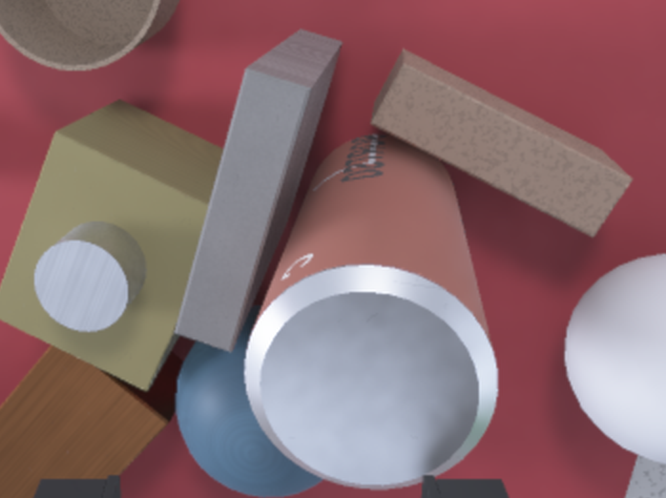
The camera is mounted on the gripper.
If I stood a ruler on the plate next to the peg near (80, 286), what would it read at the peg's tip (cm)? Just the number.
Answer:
1.8
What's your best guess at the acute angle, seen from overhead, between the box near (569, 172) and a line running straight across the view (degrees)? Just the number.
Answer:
27
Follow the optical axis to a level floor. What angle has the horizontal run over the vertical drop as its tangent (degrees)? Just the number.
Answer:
21
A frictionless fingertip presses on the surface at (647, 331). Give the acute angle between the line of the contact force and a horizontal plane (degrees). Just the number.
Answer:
40
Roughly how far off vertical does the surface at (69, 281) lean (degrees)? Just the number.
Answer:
90
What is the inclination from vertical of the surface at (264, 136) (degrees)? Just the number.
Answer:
90
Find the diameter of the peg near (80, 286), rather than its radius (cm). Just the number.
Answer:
2.9
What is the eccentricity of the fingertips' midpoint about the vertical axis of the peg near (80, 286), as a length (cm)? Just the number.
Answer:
6.9
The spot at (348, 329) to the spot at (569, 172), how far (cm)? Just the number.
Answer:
11.2
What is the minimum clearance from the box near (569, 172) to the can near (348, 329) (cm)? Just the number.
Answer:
0.5
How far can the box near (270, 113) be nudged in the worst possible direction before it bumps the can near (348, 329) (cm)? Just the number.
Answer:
0.4
